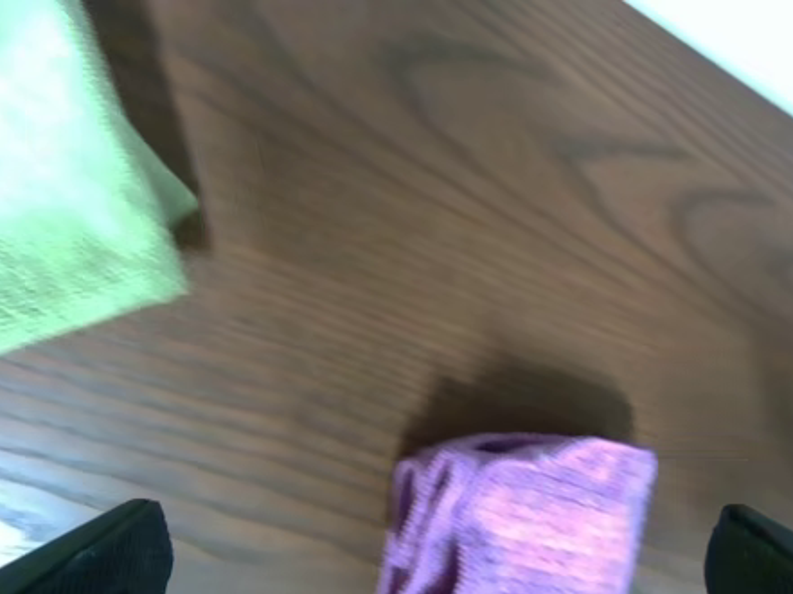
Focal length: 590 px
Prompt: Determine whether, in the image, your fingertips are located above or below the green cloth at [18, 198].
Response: below

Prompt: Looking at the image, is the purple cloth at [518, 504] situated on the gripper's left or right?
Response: right

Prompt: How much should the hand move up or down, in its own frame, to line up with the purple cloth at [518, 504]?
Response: down: 12.7 centimeters

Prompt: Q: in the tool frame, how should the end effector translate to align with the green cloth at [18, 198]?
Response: left: 13.0 centimeters and up: 2.7 centimeters

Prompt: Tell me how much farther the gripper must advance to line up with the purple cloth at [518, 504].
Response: 14.1 centimeters

